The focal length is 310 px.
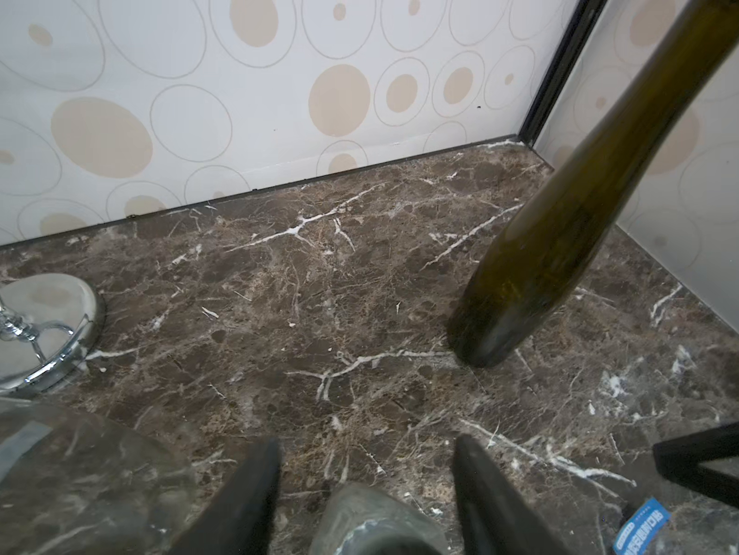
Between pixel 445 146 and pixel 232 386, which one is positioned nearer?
pixel 232 386

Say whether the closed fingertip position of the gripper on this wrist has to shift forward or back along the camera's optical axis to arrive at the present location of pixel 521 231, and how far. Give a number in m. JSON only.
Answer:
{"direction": "forward", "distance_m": 0.145}

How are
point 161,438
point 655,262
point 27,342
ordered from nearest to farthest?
point 161,438 < point 27,342 < point 655,262

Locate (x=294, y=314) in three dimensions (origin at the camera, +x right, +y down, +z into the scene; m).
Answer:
(-0.095, 0.043, 0.388)

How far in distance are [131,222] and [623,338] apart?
698 mm

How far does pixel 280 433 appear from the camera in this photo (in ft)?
1.026

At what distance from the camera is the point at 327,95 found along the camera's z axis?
0.484 metres

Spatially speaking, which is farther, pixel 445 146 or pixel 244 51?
pixel 445 146

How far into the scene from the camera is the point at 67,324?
0.341 m

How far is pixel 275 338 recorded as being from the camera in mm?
368

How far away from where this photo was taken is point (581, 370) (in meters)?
0.373

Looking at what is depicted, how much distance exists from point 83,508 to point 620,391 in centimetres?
55.1

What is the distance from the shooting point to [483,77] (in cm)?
56.7

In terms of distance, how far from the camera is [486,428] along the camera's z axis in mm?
329

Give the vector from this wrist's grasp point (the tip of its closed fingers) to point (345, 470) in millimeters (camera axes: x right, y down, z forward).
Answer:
(-22, 123, 204)

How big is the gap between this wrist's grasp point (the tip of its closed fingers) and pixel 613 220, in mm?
213

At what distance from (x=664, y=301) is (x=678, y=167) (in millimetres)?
209

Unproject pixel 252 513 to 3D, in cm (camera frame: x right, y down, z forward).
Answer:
(-2.8, 5.2, 7.3)

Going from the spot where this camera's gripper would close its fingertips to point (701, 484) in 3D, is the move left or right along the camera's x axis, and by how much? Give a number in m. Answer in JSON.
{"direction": "right", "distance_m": 0.157}

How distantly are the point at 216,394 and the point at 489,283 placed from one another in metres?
0.297

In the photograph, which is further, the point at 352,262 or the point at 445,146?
the point at 445,146

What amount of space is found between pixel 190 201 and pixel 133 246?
0.118 metres

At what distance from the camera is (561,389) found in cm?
35.8

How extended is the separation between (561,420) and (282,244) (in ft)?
1.307

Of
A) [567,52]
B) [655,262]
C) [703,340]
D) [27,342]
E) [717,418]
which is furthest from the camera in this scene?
[567,52]

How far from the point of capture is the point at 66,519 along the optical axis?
263mm

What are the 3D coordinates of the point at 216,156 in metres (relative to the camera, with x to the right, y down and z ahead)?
(-0.241, -0.178, 0.482)
